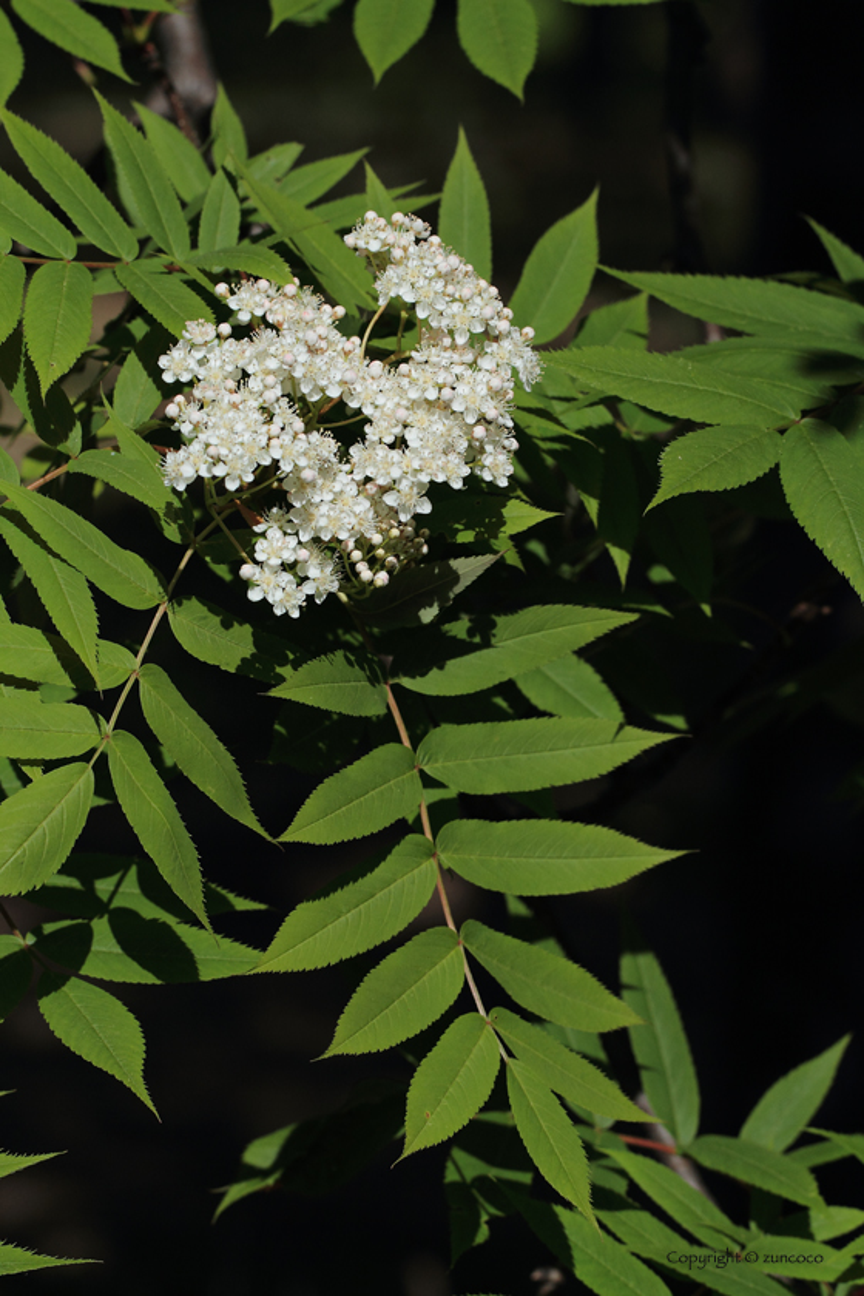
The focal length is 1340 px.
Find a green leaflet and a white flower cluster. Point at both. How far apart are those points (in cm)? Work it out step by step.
Green leaflet: at (673, 384), depth ≈ 30.6 cm
White flower cluster: at (391, 400), depth ≈ 28.8 cm
Difference in the image plane ≈ 6.4 cm
Depth difference = 30.6 - 28.8 = 1.8 cm
Distance = √(difference in the image plane² + depth difference²) = √(6.4² + 1.8²) = 6.6 cm
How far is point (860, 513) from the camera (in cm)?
28.7
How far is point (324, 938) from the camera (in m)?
0.279
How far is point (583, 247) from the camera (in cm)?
37.4
